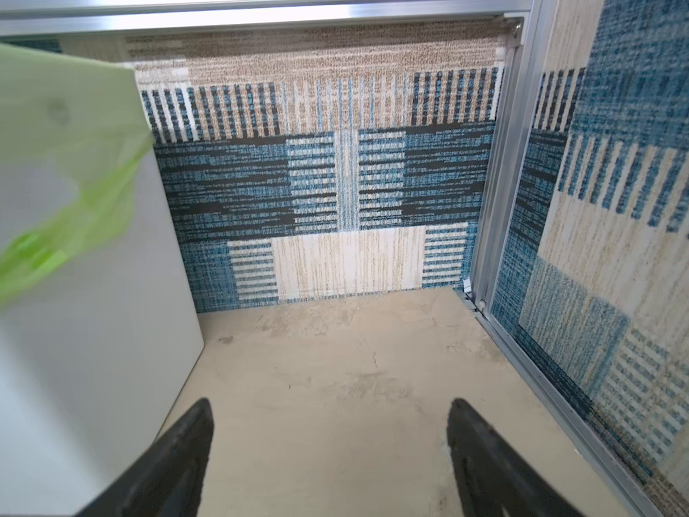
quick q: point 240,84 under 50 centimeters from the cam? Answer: yes
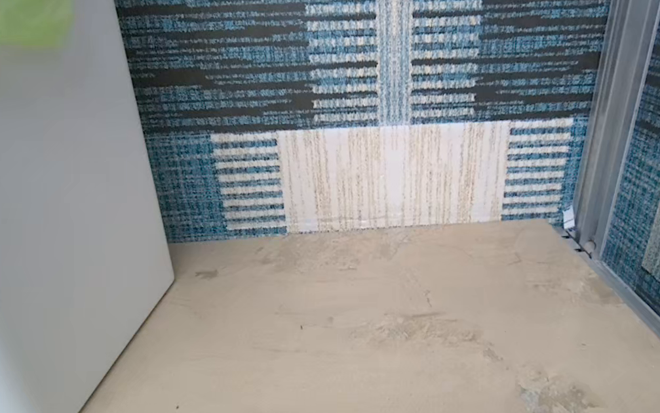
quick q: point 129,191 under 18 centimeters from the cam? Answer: no
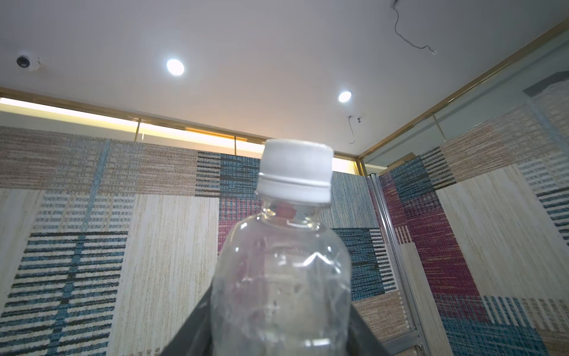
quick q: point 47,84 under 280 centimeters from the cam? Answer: yes
